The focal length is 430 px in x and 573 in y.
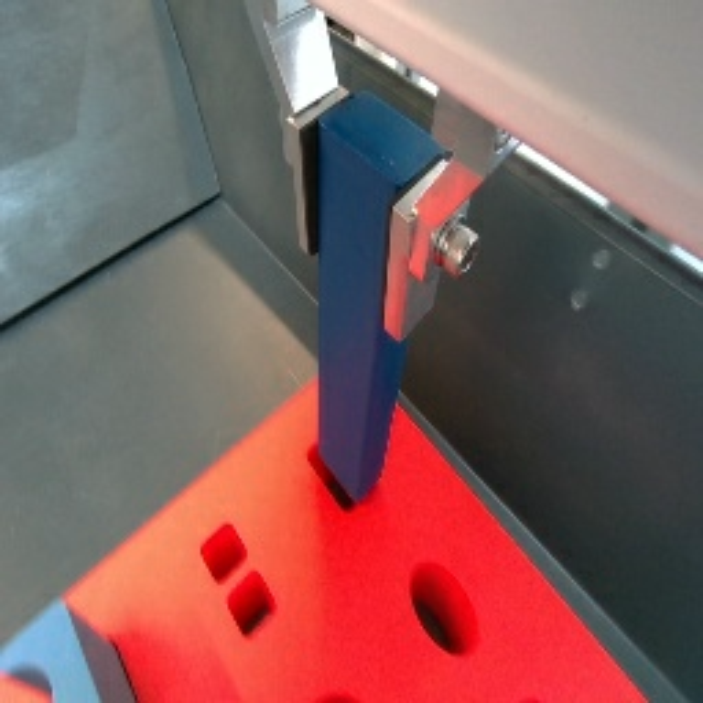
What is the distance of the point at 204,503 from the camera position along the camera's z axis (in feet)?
0.75

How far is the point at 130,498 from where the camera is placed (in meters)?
0.28

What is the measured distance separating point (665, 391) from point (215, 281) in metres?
0.33

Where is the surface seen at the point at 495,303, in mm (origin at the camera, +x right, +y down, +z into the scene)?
(94, -22, 264)

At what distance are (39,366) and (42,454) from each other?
0.06 metres

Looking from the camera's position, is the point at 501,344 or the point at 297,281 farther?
the point at 297,281

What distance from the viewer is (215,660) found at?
194 mm

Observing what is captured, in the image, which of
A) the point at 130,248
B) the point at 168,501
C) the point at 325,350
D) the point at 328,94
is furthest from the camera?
the point at 130,248

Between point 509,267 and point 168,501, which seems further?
point 168,501

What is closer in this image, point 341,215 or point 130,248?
point 341,215

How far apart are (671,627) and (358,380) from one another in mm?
215

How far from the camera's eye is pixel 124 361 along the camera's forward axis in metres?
0.33

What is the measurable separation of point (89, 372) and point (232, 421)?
117mm

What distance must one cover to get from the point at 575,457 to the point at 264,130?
29.8 centimetres

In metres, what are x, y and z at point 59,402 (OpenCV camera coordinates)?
(-0.208, 0.028, 0.311)

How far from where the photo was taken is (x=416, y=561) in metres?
0.22

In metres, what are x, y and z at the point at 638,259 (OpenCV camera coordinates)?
(0.143, -0.033, 0.206)

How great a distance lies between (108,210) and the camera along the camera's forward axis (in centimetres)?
37.8

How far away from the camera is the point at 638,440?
22.6 centimetres

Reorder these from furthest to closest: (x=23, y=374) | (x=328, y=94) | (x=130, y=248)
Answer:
(x=130, y=248) > (x=23, y=374) > (x=328, y=94)

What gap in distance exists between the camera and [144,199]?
1.291ft

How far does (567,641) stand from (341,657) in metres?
0.11

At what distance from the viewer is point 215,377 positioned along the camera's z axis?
12.95 inches
